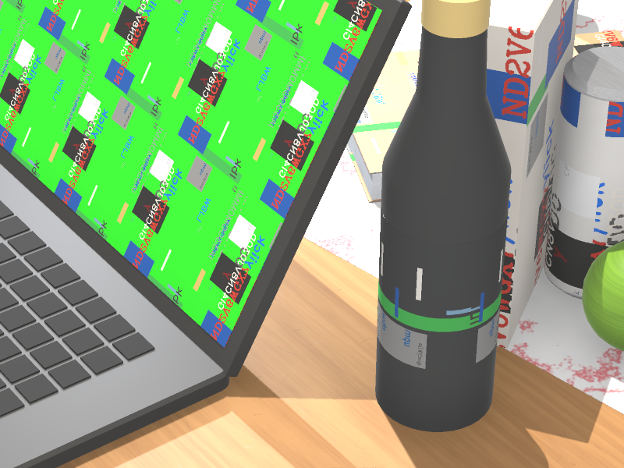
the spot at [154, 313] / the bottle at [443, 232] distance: 197 millimeters
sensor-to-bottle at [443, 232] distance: 788 millimeters
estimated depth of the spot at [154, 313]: 916 millimeters
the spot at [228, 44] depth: 906 millimeters
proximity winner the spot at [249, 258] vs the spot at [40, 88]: the spot at [249, 258]
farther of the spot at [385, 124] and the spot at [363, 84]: the spot at [385, 124]
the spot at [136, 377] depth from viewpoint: 873 millimeters
